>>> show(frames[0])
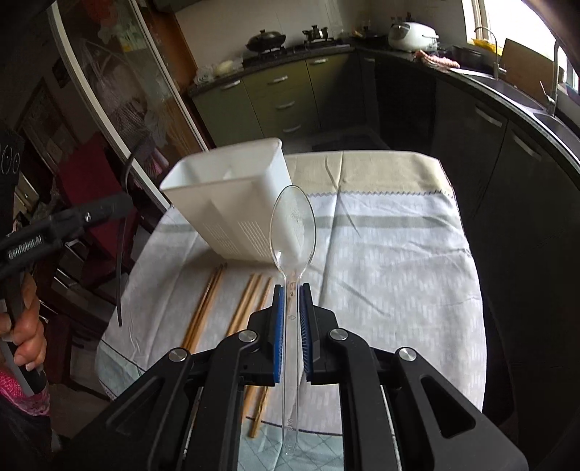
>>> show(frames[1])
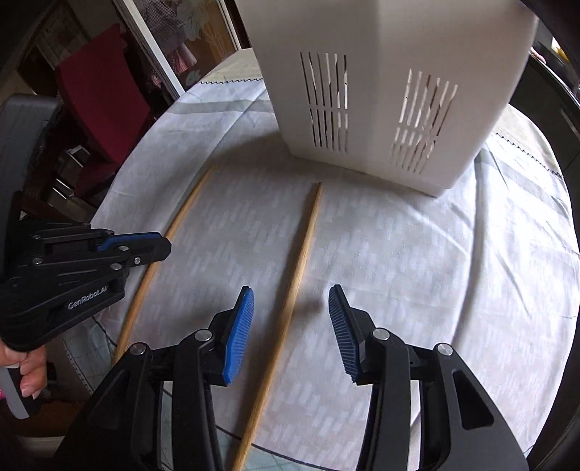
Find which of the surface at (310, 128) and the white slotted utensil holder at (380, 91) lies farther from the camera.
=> The surface at (310, 128)
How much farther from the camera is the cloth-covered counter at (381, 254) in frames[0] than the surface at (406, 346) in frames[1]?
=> 21.3 cm
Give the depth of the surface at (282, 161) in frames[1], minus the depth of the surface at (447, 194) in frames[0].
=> -12.4 cm
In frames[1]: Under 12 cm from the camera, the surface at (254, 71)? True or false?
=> False
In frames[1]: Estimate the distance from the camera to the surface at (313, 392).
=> 11.4 cm
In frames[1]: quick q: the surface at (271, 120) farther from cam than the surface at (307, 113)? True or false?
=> True
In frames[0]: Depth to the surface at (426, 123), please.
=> 83.6 cm
